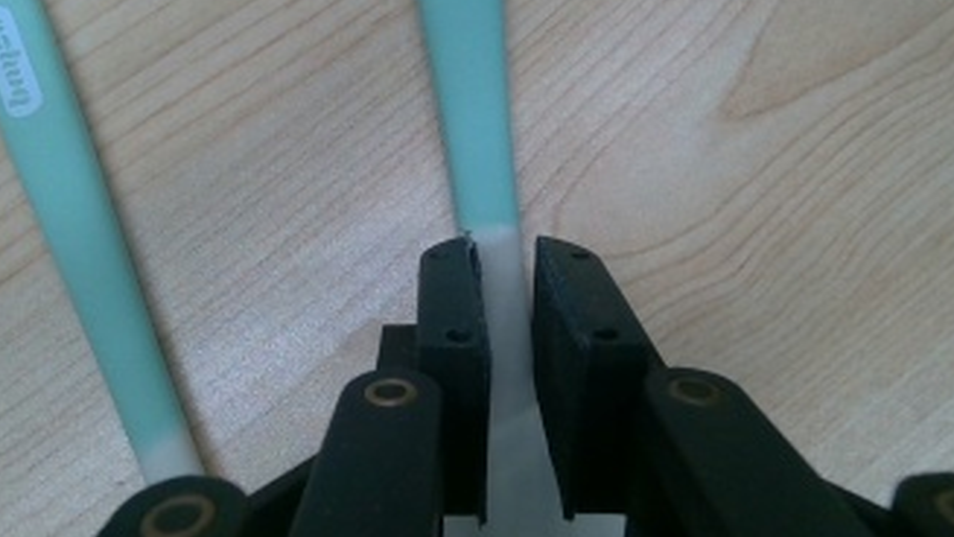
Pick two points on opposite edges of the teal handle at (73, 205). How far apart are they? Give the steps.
True size ≈ 1.3 cm
Edges: (38, 219), (106, 193)
Apparent size = √((106 - 38)² + (219 - 193)²) = 73 px
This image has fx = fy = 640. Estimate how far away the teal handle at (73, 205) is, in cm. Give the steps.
Distance from the camera = focal length × true size / apparent size = 640 × 1.3 / 73 = 11.4 cm
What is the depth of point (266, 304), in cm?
11.5
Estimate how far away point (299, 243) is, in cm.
11.7
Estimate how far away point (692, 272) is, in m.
0.12
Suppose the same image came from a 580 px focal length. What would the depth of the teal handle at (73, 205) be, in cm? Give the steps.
Distance from the camera = focal length × true size / apparent size = 580 × 1.3 / 73 = 10.3 cm
